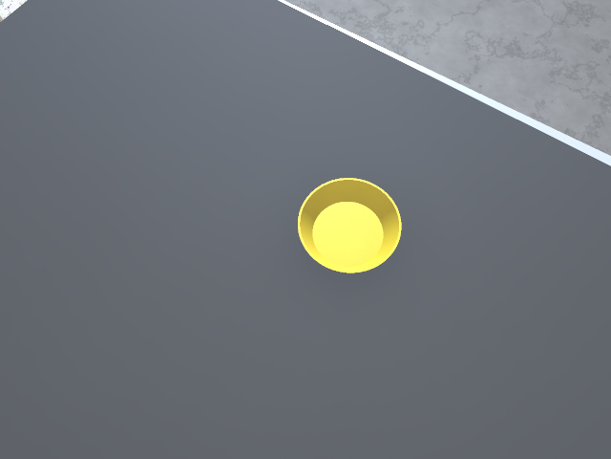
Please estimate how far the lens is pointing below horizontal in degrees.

About 67°.

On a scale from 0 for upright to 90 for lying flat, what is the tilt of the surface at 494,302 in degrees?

About 90°.

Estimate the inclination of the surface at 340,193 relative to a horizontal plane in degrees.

About 63°.

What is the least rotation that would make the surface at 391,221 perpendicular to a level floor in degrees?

About 26°.

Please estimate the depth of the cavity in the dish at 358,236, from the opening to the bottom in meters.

About 0.016 m.

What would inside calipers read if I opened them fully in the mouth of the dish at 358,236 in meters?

About 0.062 m.

